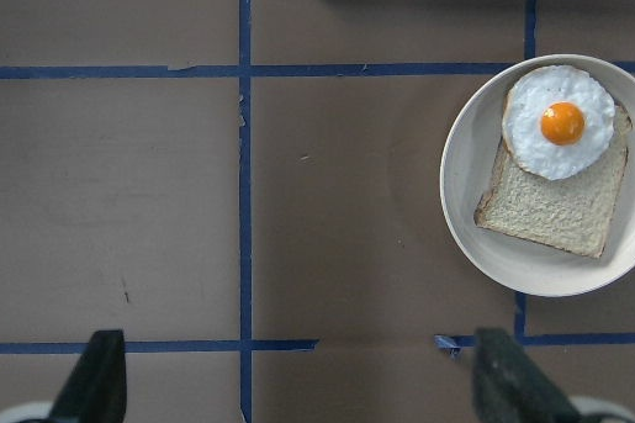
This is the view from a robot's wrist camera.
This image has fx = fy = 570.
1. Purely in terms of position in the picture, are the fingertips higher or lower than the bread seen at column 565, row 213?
lower
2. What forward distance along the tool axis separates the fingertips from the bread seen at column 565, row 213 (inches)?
12 in
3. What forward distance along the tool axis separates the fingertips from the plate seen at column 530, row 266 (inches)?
12 in
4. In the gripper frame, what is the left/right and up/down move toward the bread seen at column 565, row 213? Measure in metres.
0.25 m to the right, 0.04 m down
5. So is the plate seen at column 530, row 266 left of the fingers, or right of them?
right
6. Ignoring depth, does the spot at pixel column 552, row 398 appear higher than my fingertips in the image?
no
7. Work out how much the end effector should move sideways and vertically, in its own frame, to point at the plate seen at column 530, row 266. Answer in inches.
9 in to the right, 3 in down
